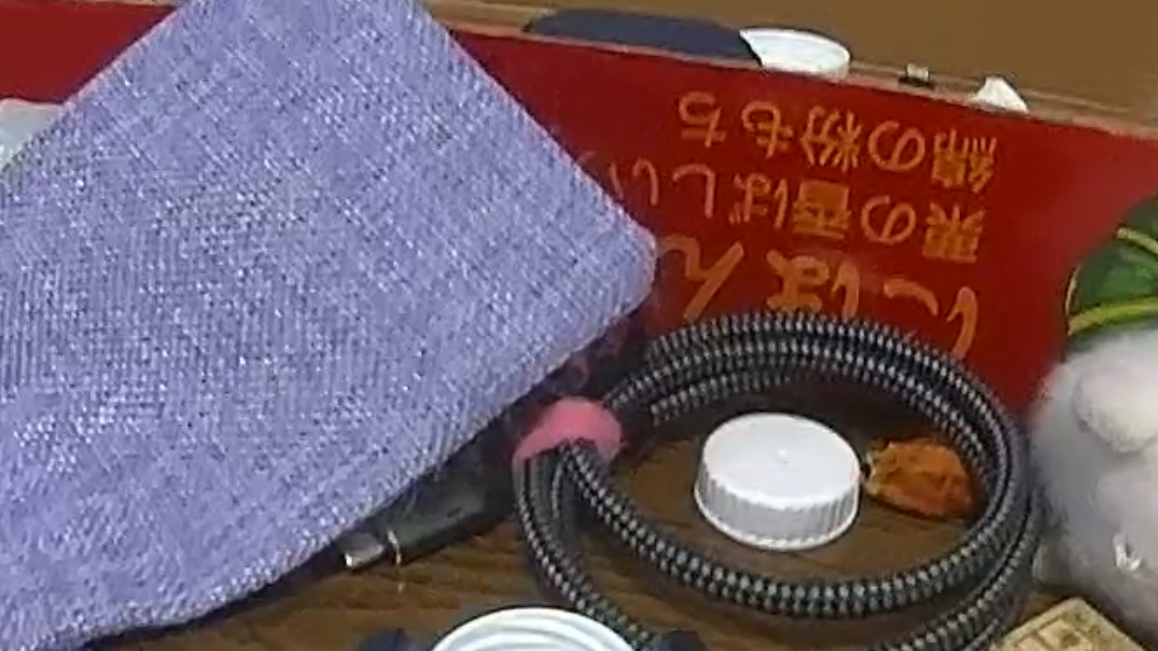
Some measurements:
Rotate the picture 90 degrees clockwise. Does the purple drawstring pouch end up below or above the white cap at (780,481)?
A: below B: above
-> B: above
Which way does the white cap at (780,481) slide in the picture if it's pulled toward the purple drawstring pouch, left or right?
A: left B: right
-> A: left
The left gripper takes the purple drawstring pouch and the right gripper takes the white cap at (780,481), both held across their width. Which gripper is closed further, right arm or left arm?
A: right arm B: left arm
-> A: right arm
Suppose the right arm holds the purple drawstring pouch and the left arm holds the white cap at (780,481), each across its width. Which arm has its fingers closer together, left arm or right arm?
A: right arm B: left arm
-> B: left arm
